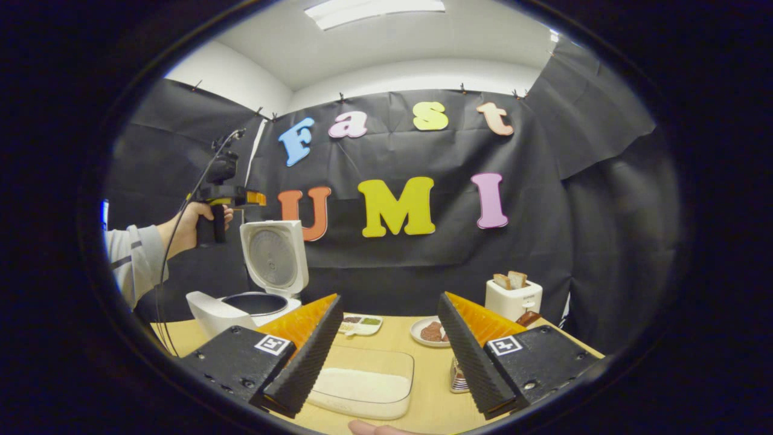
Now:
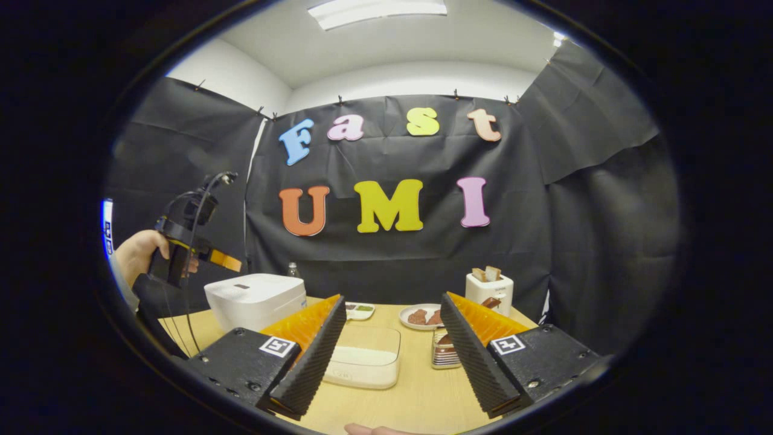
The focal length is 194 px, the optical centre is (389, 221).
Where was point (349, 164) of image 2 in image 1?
[353, 162]
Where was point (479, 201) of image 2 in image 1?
[496, 199]
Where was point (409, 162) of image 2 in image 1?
[417, 158]
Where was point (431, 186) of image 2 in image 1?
[442, 184]
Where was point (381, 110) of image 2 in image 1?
[386, 105]
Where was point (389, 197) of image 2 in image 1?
[396, 197]
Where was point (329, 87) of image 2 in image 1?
[331, 87]
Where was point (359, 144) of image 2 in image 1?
[362, 141]
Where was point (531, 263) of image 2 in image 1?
[552, 265]
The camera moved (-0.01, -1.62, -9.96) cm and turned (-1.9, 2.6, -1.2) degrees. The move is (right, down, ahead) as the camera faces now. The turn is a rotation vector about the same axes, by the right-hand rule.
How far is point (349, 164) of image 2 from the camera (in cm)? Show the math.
In image 1: (353, 162)
Lens distortion: too large to triangulate
Estimated depth: about 104.6 cm
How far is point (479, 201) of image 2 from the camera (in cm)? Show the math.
In image 1: (496, 199)
Lens distortion: too large to triangulate
Estimated depth: about 96.0 cm
